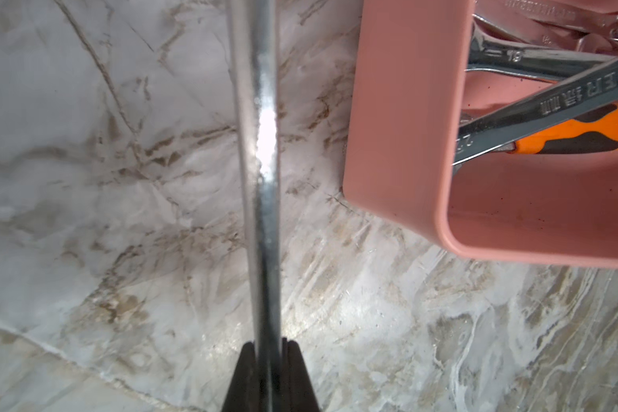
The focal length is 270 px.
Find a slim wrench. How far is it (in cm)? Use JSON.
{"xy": [517, 122], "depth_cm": 13.5}
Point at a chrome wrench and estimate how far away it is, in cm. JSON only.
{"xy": [509, 58], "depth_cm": 14.7}
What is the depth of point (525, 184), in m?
0.176
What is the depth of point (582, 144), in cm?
16.2
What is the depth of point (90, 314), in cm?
13.9
